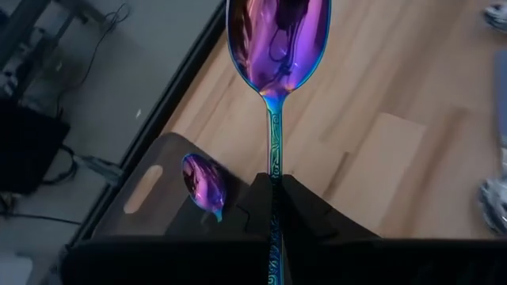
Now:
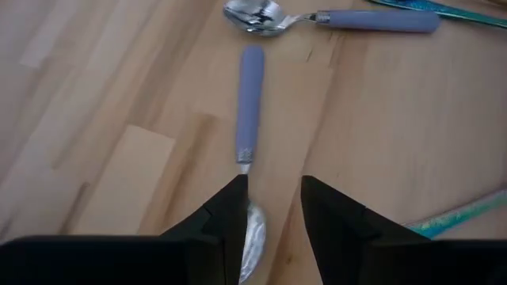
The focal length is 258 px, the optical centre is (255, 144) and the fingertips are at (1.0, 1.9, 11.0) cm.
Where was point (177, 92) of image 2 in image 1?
[426, 88]
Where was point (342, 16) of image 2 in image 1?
out of view
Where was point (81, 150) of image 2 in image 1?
[341, 129]
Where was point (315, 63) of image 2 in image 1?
out of view
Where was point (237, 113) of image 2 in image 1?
[493, 107]
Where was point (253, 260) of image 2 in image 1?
out of view
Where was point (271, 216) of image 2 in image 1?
out of view
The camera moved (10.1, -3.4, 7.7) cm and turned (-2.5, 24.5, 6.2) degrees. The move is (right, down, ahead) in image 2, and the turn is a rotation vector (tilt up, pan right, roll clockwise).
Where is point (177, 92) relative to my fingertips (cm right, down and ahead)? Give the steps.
In image 1: (426, 88)
Lens distortion: small
Corrected for the turn = (426, 88) rotated by (2.5, -24.5, -6.2) degrees = (291, 75)
Shift in x = 291 − 177 = 114 px
Pixels from centre = 291 − 255 = 36 px
Depth = (focal length × move right − pixels from centre × move ahead) ÷ shift = (258 × 10.1 − 36 × 7.7) ÷ 114 = (2605.8 − 277.2) ÷ 114 = 2328.6 ÷ 114 = 20.4 cm
Right of the camera = (x − centre x) × depth ÷ focal length = (177 − 255) × 20.4 ÷ 258 = -6.2 cm
Down from the camera = (y − centre y) × depth ÷ focal length = (92 − 144) × 20.4 ÷ 258 = -4.1 cm
From the fingertips = (right, down, depth) − fingertips = (-6.2, -4.1, 20.4) − (1.0, 1.9, 11.0) = (-7.2, -6.0, 9.4) cm
If I closed now, would that point be between the fingertips? no
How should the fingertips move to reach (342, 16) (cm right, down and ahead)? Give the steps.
In image 1: out of view, so can't triangulate
Estimated depth ≈ 20.1 cm
Right of the camera ≈ 6.9 cm
Down from the camera ≈ -10.2 cm
From the fingertips = (right, down, depth) − fingertips = (6.9, -10.2, 20.1) − (1.0, 1.9, 11.0) = (5.9, -12.1, 9.1) cm
If I closed now, would that point be between the fingertips? no
